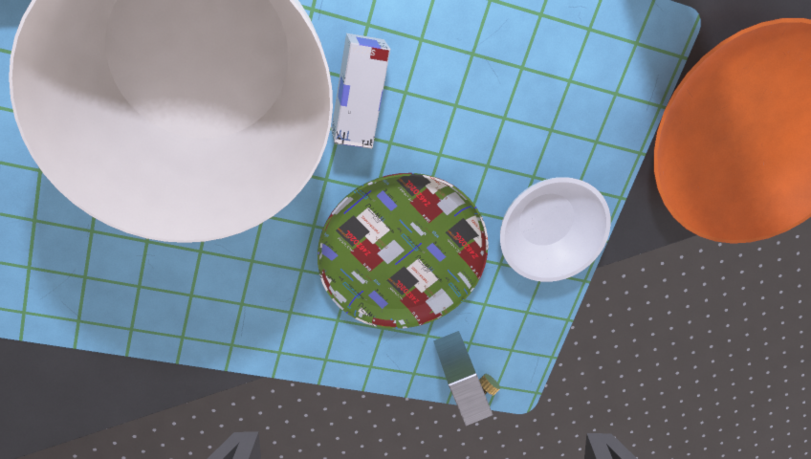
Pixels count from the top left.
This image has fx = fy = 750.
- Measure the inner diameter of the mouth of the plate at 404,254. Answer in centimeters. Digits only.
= 13.6
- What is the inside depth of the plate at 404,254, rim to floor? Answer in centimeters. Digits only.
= 1.2
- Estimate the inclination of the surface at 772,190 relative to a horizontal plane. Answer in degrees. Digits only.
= 31
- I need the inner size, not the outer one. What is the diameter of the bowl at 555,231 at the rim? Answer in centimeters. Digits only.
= 8.6
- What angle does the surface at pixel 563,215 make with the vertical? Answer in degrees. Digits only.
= 90
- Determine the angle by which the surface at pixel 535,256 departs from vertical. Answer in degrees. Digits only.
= 48
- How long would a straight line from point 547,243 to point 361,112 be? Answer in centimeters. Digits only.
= 20.8
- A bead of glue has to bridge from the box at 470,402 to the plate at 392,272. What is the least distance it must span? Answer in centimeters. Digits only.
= 2.9
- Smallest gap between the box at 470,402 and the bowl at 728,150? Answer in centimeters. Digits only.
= 20.1
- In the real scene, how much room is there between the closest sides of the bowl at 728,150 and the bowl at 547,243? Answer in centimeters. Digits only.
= 4.0
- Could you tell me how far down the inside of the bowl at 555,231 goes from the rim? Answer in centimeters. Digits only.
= 2.3
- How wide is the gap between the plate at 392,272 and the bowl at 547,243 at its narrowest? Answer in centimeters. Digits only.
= 1.1
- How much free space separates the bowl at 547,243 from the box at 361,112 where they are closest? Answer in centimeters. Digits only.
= 12.3
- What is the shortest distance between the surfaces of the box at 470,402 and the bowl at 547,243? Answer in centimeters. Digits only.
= 7.9
